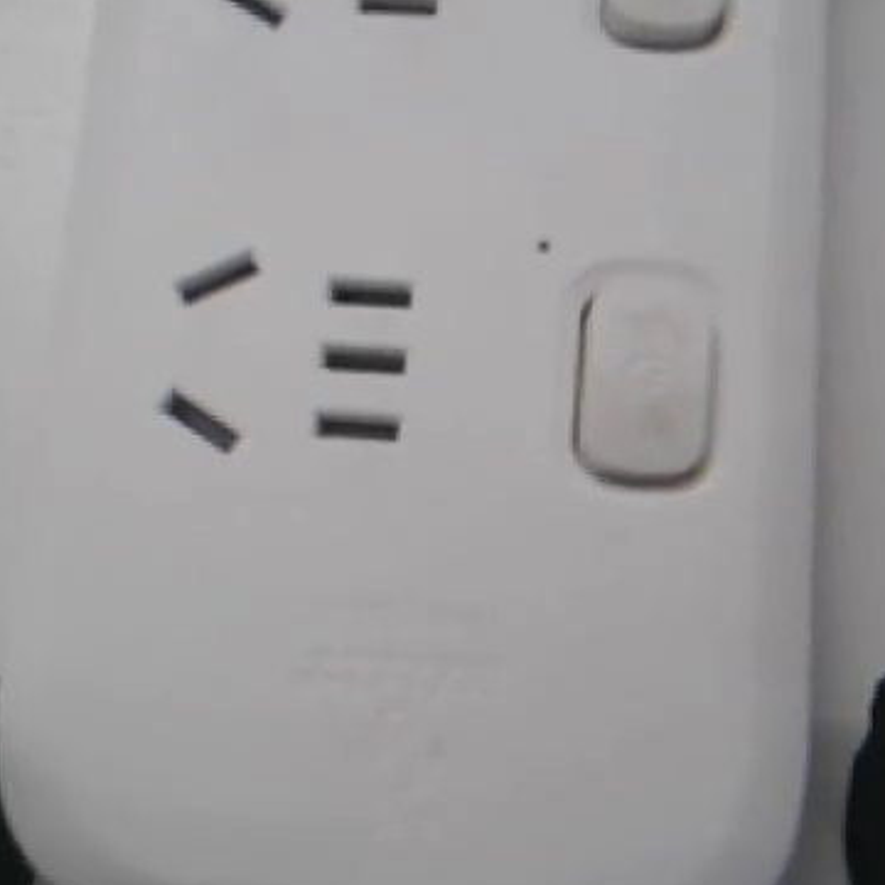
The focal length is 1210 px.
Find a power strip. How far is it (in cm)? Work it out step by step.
Location: (411, 642)
Opposite edges: (46, 445), (811, 463)
Apparent size = √((811 - 46)² + (463 - 445)²) = 765 px
Real size ≈ 6.4 cm
Distance = focal length × real size / apparent size = 1210 × 6.4 / 765 = 10.1 cm
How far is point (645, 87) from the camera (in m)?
0.108
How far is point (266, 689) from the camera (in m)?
0.097
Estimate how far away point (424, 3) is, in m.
0.111
